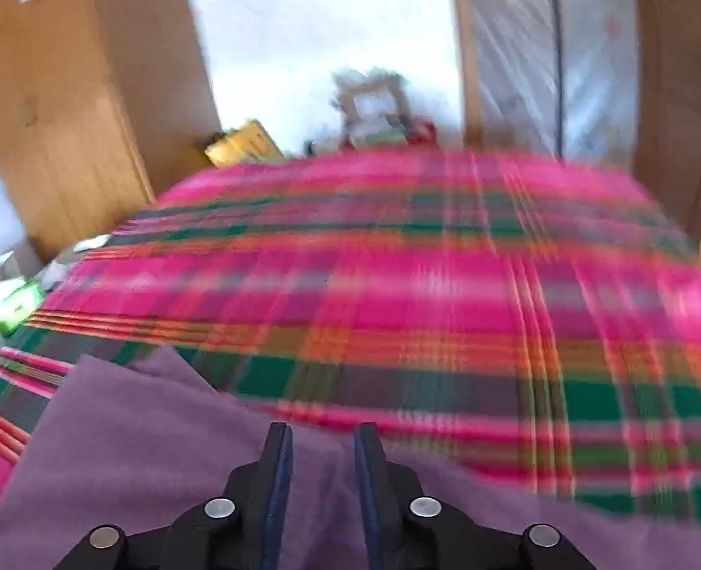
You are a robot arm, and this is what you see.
> Can you tell how far the point at 160,27 is from the camera? (in metres) Reply in plain English.
The image puts the point at 160,27 at a depth of 0.993 meters.
> Give me the range from the camera to the point at 165,113. (in metres) Reply in plain English.
Along the camera's viewing axis, the point at 165,113 is 1.097 meters out.
> Determine whether the point at 552,267 is positioned farther from the camera than the point at 131,178.
no
> How far would I have to move to get from the point at 479,169 to the point at 160,27 in a straight line? (in metres) Reply in plain English.
The straight-line distance between the point at 479,169 and the point at 160,27 is 1.216 meters.
> distance from camera to the point at 220,267? (in metres) Reply in plain English.
The depth of the point at 220,267 is 0.359 meters.
